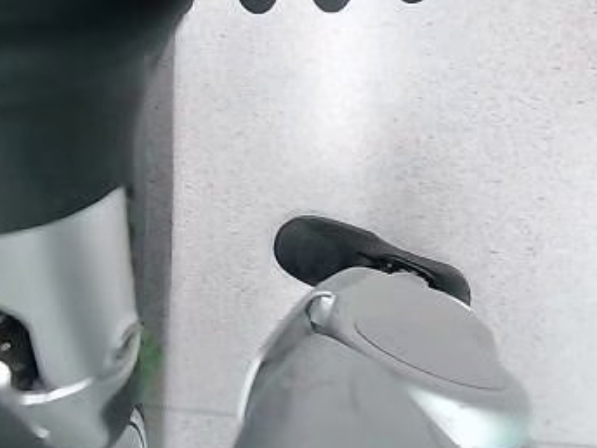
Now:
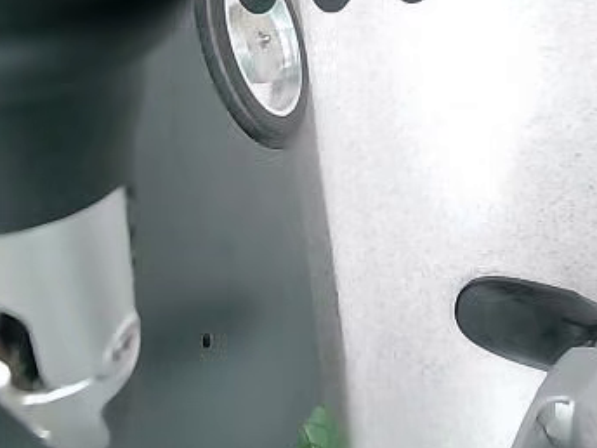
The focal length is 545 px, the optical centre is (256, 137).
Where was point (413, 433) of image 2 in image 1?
[223, 347]
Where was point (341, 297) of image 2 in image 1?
[175, 225]
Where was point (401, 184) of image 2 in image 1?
[246, 127]
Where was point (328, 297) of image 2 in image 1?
[164, 224]
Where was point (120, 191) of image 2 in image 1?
on the gripper
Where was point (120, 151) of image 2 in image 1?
on the gripper
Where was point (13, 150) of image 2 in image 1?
on the gripper
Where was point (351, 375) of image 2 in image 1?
[175, 296]
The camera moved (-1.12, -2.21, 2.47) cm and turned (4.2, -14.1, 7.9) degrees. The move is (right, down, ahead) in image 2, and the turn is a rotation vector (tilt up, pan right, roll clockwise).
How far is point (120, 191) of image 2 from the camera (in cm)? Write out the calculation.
Same point in image 1: it moves with the camera, so can't triangulate
Depth ~ 7.5 cm
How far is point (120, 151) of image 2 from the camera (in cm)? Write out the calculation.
Same point in image 1: it moves with the camera, so can't triangulate
Depth ~ 7.1 cm
